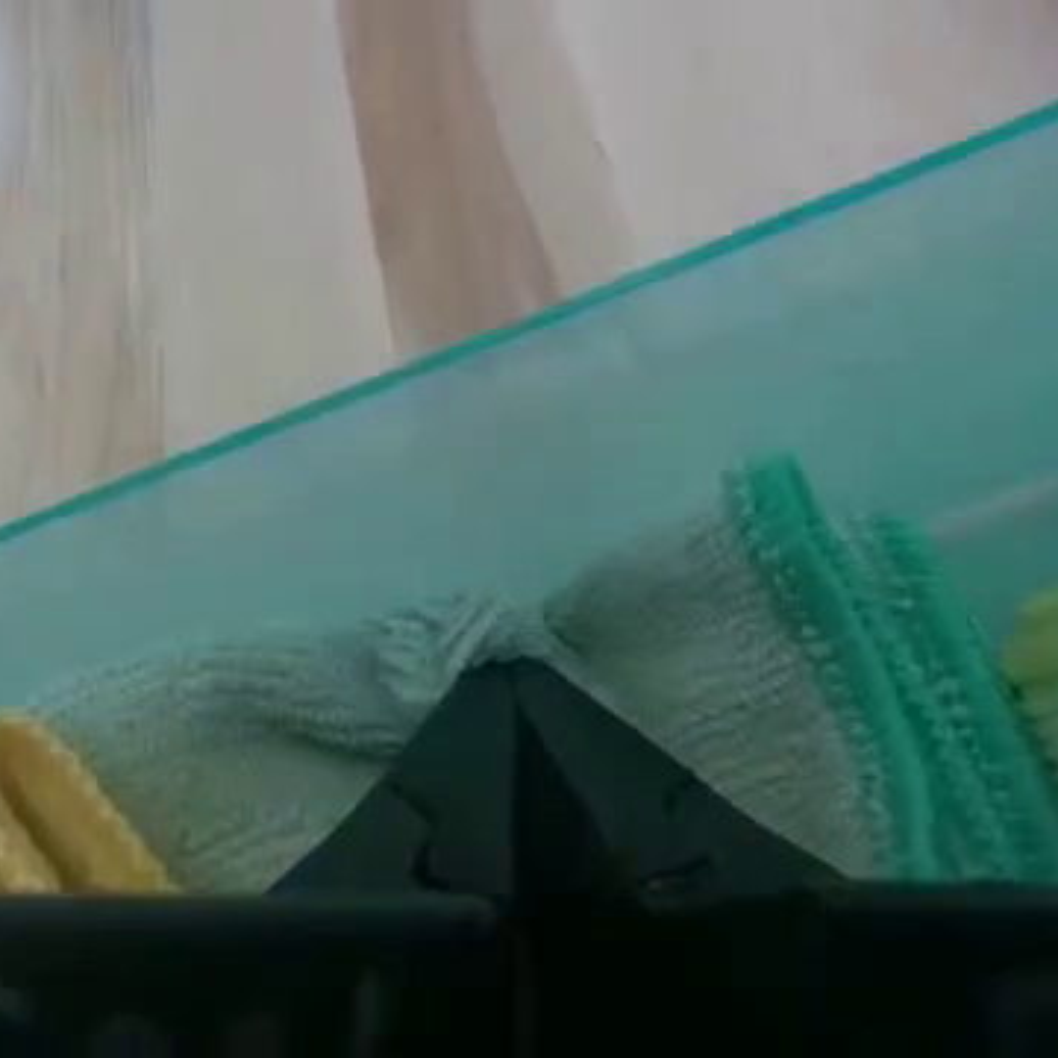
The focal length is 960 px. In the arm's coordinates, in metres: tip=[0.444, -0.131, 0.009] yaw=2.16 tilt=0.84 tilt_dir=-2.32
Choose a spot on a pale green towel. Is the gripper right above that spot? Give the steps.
Pale green towel: at (451, 630)
Where the gripper would land: (522, 737)
Error right in the picture ≈ -0.005 m
Error up in the picture ≈ 0.008 m
Picture right, in the arm's axes = (cos(yaw), sin(yaw)) = (cos(2.16), sin(2.16)) = (-0.556, 0.831)
Picture up, in the arm's axes = (-sin(yaw), cos(yaw)) = (-0.831, -0.556)
Move = error right × picture right + error up × picture up = -0.005 × (-0.556, 0.831) + 0.008 × (-0.831, -0.556) = (-0.004, -0.009) m
Goal = tip + move = (0.444, -0.131) + (-0.004, -0.009) = (0.440, -0.140) m
Length of the move = √((-0.004)² + (-0.009)²) = 0.010 m
Lined up (within 0.02 m)? 0.010 < 0.02, so yes
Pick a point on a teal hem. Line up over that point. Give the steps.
Teal hem: at (853, 656)
Where the gripper would land: (522, 737)
Error right in the picture ≈ 0.039 m
Error up in the picture ≈ 0.003 m
Picture right, in the arm's axes = (cos(yaw), sin(yaw)) = (cos(2.16), sin(2.16)) = (-0.556, 0.831)
Picture up, in the arm's axes = (-sin(yaw), cos(yaw)) = (-0.831, -0.556)
Move = error right × picture right + error up × picture up = 0.039 × (-0.556, 0.831) + 0.003 × (-0.831, -0.556) = (-0.024, 0.031) m
Goal = tip + move = (0.444, -0.131) + (-0.024, 0.031) = (0.420, -0.100) m
Length of the move = √((-0.024)² + 0.031²) = 0.039 m
Already lined up (within 0.02 m)? 0.039 ≥ 0.02, so no
